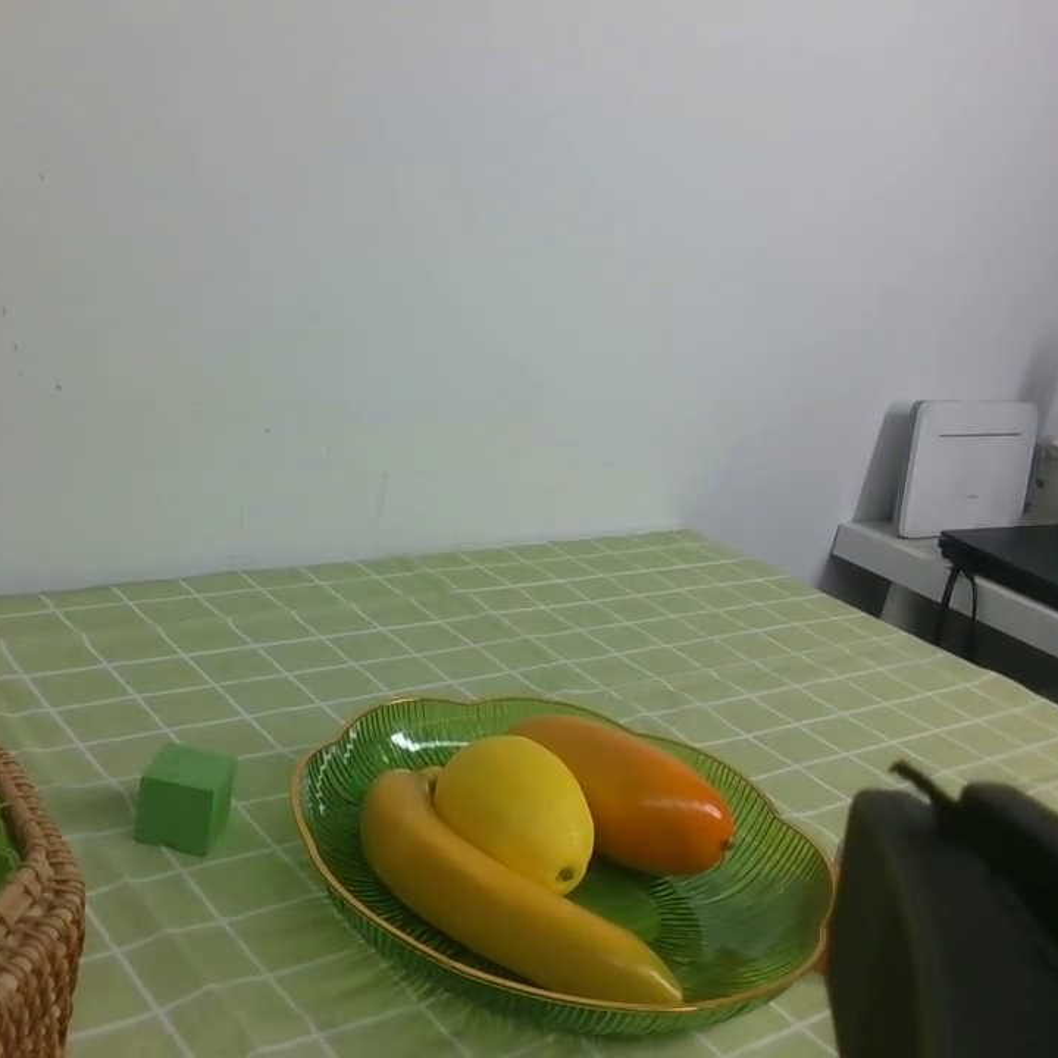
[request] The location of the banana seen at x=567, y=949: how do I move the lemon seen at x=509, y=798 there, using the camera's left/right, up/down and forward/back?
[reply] right 1.9 centimeters, down 4.7 centimeters and back 5.9 centimeters
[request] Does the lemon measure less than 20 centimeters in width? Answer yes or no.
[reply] yes
